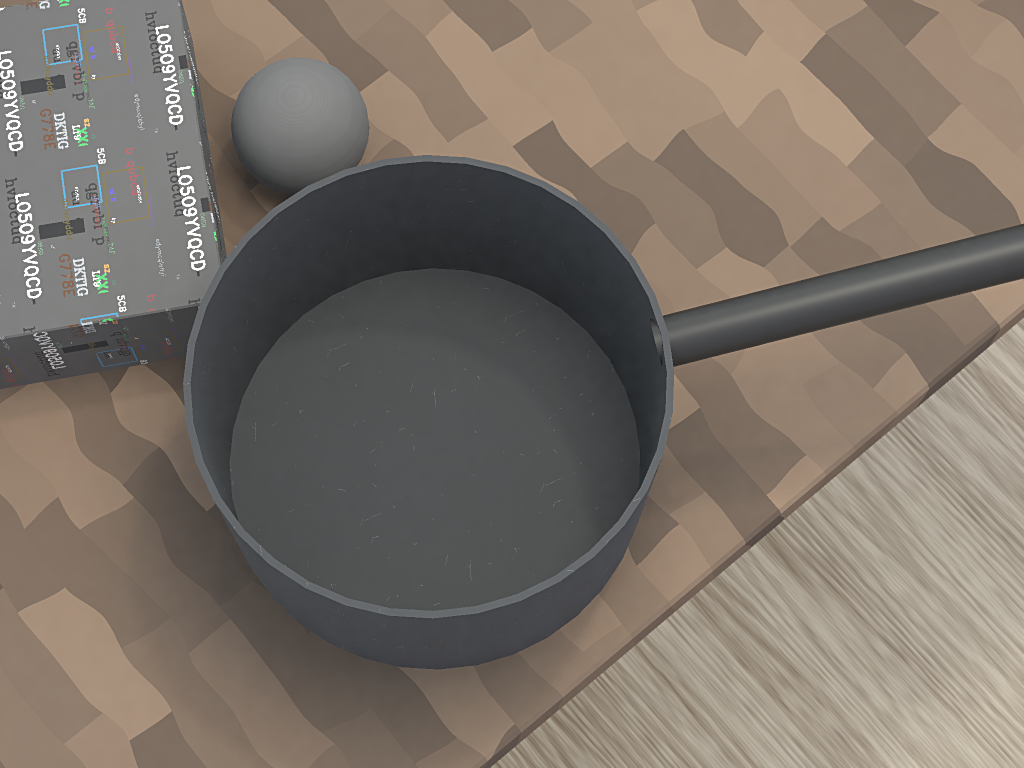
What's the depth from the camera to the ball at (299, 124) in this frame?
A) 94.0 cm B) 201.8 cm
A
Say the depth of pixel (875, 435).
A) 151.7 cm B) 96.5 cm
B
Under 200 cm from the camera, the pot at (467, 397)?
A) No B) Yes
B
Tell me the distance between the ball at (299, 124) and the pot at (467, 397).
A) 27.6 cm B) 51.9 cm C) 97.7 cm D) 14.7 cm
D
